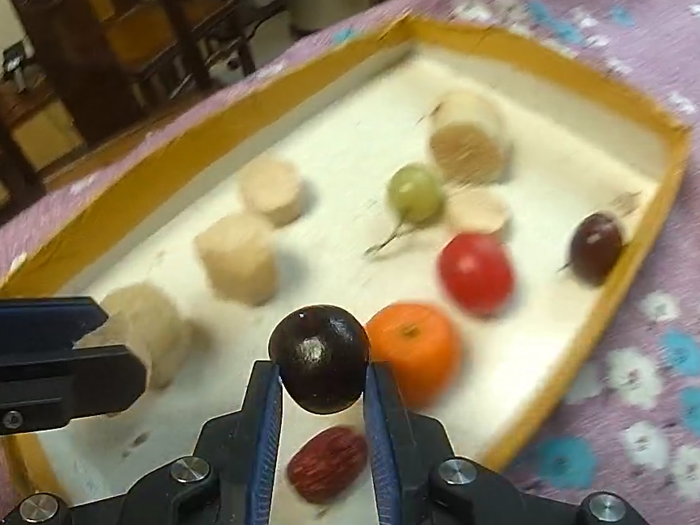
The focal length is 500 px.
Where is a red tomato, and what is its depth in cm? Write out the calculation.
Position in the image: (474, 272)
Opposite edges: (451, 299), (504, 247)
Apparent size = sqrt((504 - 451)**2 + (299 - 247)**2) = 74 px
Actual size ~ 2.8 cm
Depth = focal length * actual size / apparent size = 500 * 2.8 / 74 = 18.9 cm
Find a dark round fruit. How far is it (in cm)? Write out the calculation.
Position in the image: (320, 369)
Opposite edges: (299, 309), (349, 408)
Apparent size = sqrt((349 - 299)**2 + (408 - 309)**2) = 111 px
Actual size ~ 2.8 cm
Depth = focal length * actual size / apparent size = 500 * 2.8 / 111 = 12.6 cm
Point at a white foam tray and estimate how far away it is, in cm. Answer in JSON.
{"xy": [547, 50], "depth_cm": 21.8}
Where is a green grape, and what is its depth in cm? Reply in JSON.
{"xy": [413, 194], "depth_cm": 20.9}
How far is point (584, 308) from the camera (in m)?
0.180
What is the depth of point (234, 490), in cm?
7.7
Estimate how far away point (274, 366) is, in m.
0.119
